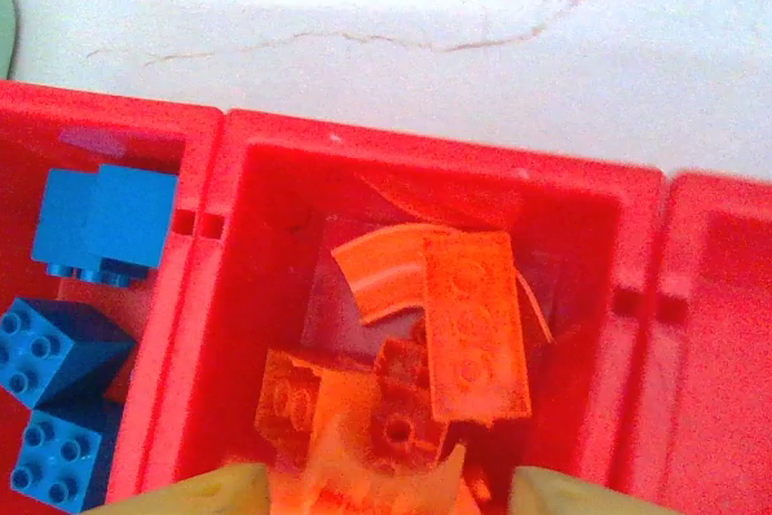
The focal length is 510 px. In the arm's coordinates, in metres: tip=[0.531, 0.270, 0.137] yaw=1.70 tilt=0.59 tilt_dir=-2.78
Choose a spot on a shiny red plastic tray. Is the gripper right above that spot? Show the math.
Shiny red plastic tray: at (437, 148)
Going straight down, the gripper lands at: (425, 433)
Offset right in the picture ≈ 0.007 m
Offset up in the picture ≈ 0.080 m
Picture right, in the arm's axes = (cos(yaw), sin(yaw)) = (cos(1.70), sin(1.70)) = (-0.129, 0.992)
Picture up, in the arm's axes = (-sin(yaw), cos(yaw)) = (-0.992, -0.129)
Move = offset right × picture right + offset up × picture up = 0.007 × (-0.129, 0.992) + 0.080 × (-0.992, -0.129) = (-0.080, -0.003) m
Target = tip + move = (0.531, 0.270) + (-0.080, -0.003) = (0.451, 0.267) m
Distance to move = √((-0.080)² + (-0.003)²) = 0.080 m
Lined up (within 0.02 m)? 0.080 ≥ 0.02, so no
